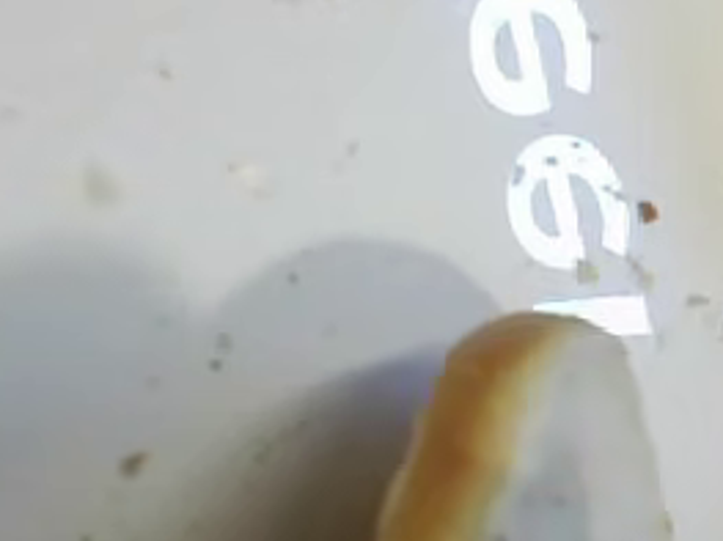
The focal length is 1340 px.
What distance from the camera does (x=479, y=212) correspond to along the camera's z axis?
0.177 m

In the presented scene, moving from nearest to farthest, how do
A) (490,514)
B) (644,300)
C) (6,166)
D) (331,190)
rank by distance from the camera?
(490,514) < (6,166) < (331,190) < (644,300)

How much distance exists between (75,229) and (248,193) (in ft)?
0.070

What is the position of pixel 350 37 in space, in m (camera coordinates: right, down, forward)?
(-0.001, -0.028, 0.167)

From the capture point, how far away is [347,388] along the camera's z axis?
161 millimetres

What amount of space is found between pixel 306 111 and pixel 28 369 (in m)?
0.046

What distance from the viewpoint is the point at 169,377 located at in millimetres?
146

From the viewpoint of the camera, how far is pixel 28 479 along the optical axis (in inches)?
5.35

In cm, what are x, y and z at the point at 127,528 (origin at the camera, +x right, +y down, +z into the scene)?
(-2.4, 2.7, 14.2)

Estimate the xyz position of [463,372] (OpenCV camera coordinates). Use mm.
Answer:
(9, 9, 124)

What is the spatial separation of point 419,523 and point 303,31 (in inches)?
2.75

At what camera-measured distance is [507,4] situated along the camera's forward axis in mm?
185

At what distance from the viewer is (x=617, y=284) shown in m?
0.193

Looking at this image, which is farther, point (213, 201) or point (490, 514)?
point (213, 201)

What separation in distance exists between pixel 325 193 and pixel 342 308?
0.045 ft

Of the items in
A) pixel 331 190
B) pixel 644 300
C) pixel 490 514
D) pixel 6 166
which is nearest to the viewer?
pixel 490 514

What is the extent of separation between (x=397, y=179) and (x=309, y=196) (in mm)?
14

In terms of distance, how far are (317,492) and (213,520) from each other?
14 millimetres

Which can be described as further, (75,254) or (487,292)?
(487,292)

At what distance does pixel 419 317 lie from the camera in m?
0.169

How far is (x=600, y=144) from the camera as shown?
0.636ft

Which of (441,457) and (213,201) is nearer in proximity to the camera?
(441,457)

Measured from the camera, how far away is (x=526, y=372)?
0.123 metres
